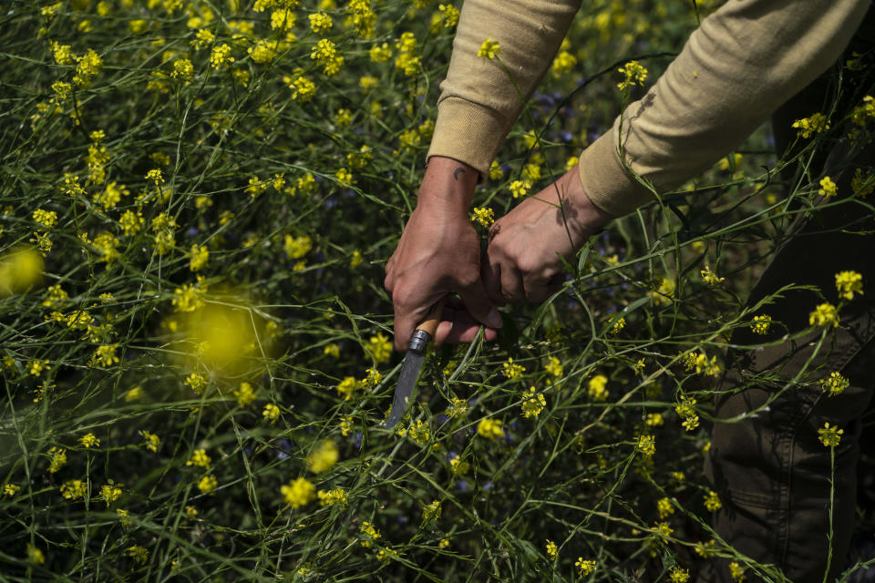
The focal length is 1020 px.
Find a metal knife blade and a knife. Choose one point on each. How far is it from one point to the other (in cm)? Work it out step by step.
Metal knife blade: at (405, 385), depth ~ 105.2 cm
Knife: at (414, 362), depth ~ 105.3 cm
Offset in the image plane ~ 2.6 cm
Depth offset = 105.3 - 105.2 = 0.1 cm
Straight-line distance = sqrt(offset in the image plane**2 + depth offset**2) = sqrt(2.6**2 + 0.1**2) = 2.6 cm
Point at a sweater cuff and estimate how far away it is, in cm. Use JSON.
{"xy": [611, 178], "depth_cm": 99.1}
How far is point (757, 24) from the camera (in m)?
0.870
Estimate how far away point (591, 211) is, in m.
1.025
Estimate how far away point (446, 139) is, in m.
1.037
